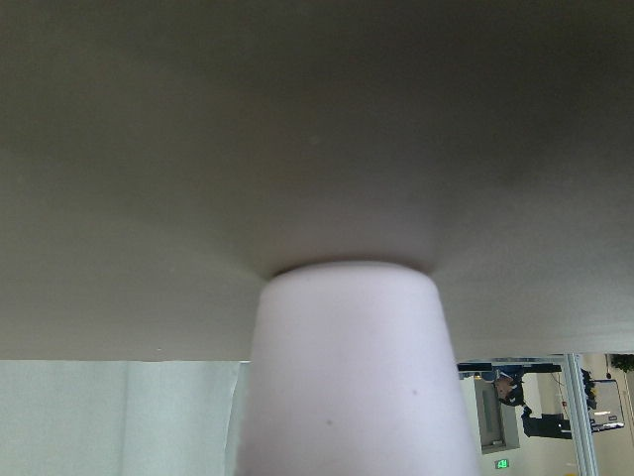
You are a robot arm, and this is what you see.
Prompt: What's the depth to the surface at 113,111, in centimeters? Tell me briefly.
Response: From the lens, the surface at 113,111 is about 5.9 centimeters away.

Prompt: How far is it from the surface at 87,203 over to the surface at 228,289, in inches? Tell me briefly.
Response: From the surface at 87,203 to the surface at 228,289 it is 3.5 inches.

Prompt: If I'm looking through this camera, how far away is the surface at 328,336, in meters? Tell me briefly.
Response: In this image, the depth of the surface at 328,336 is roughly 0.122 meters.

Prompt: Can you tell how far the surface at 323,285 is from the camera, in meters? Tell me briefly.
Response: Looking through the camera, the surface at 323,285 is about 0.129 meters away.

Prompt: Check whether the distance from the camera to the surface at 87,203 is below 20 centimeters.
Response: yes

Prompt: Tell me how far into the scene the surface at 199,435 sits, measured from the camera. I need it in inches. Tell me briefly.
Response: In camera coordinates, the surface at 199,435 has a depth of 50.2 inches.

